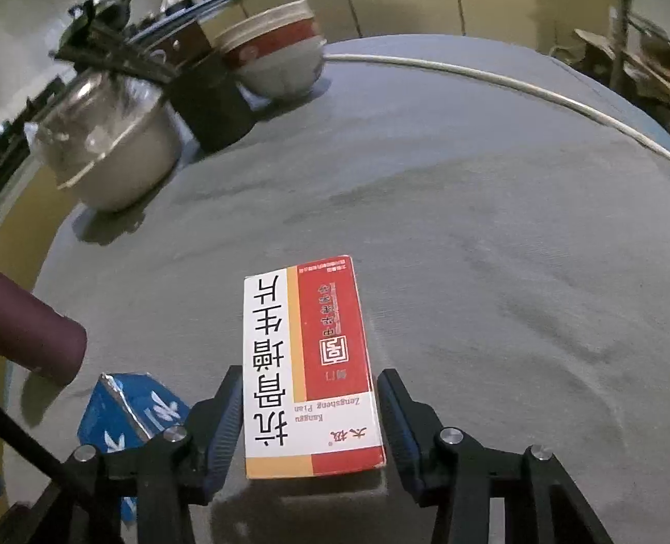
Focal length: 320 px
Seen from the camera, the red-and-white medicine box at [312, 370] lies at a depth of 10.4 centimetres.
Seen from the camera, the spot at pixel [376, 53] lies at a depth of 35.6 centimetres.
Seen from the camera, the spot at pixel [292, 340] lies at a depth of 11.2 centimetres.
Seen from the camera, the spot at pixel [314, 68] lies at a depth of 29.9 centimetres.
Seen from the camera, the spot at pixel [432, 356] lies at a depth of 14.3 centimetres.
